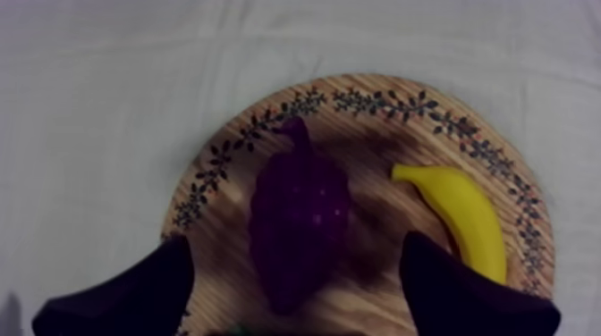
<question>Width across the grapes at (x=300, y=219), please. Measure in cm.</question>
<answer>Approximately 6.2 centimeters.</answer>
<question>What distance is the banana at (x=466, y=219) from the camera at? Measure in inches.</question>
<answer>Looks like 8.4 inches.</answer>
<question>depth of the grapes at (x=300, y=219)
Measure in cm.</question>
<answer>Roughly 20.5 centimeters.</answer>
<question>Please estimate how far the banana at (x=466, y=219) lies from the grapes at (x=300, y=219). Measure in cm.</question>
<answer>About 11.0 centimeters apart.</answer>
